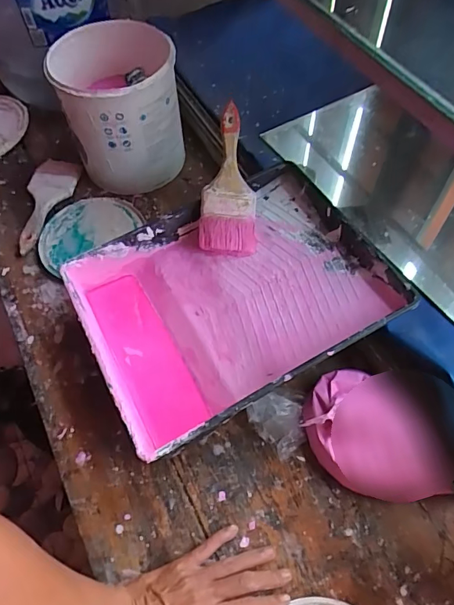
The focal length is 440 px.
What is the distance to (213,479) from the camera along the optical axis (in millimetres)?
499

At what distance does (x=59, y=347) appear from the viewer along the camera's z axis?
595mm

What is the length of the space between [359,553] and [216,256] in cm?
38.2

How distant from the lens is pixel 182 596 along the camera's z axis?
0.415 m

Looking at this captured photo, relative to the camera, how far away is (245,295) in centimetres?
57.1

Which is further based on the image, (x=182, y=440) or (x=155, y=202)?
(x=155, y=202)

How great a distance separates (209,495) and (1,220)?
53.5 centimetres

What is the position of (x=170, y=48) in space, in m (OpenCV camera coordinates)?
(-0.077, -0.344, 0.601)

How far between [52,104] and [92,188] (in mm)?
218

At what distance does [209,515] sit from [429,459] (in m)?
0.250

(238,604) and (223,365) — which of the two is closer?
(238,604)

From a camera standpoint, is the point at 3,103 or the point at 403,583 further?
the point at 3,103

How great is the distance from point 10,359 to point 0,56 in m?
0.878

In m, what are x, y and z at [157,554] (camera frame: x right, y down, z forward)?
(-0.072, 0.263, 0.463)

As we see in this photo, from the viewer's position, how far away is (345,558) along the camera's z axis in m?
0.457

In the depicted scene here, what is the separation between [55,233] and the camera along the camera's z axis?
2.242 feet

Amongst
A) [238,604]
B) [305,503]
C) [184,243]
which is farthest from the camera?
[184,243]

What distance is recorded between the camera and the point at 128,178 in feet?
2.322

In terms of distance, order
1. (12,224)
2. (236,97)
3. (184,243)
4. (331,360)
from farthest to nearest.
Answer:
(236,97) → (12,224) → (184,243) → (331,360)

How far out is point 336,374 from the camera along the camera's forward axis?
0.527 m

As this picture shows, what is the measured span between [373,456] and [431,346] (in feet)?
0.452

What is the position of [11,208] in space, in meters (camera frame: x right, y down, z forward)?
(-0.356, -0.156, 0.733)

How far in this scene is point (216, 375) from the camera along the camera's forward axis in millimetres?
525
